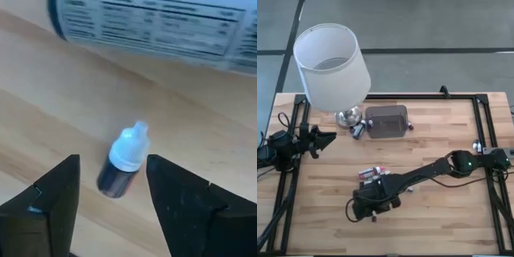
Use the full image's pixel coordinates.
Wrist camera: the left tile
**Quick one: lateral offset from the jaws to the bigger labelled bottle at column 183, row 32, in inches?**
right: 0.5 inches

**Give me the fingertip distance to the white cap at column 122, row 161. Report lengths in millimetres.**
about 4 millimetres

